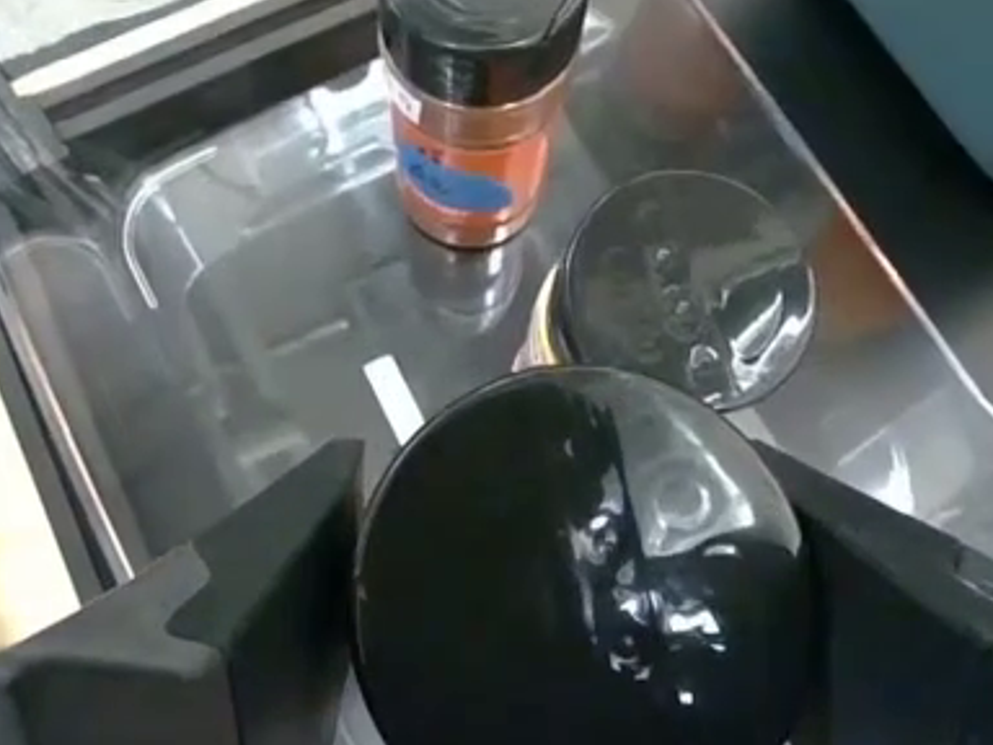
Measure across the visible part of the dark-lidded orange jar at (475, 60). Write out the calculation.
True span ≈ 4.0 cm
Endpoints: (386, 60), (572, 60)
Span in pixels = 572 - 386 = 186 px
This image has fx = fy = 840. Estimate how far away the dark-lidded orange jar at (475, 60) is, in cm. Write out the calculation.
Depth = focal length × true span / span in pixels = 840 × 4.0 / 186 = 18.1 cm
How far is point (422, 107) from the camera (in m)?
0.191
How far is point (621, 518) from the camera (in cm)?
7.7
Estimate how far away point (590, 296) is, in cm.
14.4
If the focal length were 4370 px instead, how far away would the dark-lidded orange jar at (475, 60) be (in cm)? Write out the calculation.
Depth = focal length × true span / span in pixels = 4370 × 4.0 / 186 = 94.0 cm
